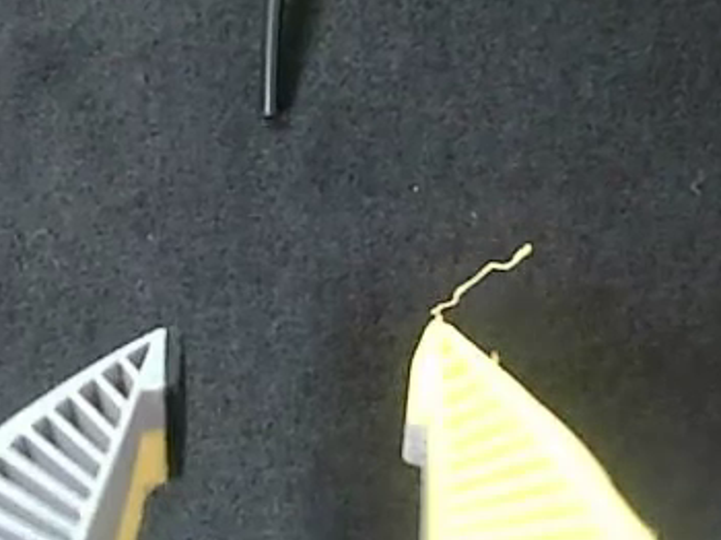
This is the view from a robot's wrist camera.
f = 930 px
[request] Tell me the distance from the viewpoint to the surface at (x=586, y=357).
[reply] The distance between the lens and the surface at (x=586, y=357) is 0.149 m.
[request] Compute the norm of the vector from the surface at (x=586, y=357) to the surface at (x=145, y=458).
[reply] Measured point to point, the surface at (x=586, y=357) and the surface at (x=145, y=458) are 0.071 m apart.
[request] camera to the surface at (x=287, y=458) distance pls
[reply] The z-distance from the camera to the surface at (x=287, y=458) is 0.154 m.
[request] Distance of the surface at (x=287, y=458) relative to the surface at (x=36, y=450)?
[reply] A string stretched from the surface at (x=36, y=450) to the surface at (x=287, y=458) would measure 0.056 m.
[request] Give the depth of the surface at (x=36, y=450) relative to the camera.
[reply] The surface at (x=36, y=450) is at a depth of 0.105 m.
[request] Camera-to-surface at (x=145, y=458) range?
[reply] The surface at (x=145, y=458) is at a depth of 0.112 m.
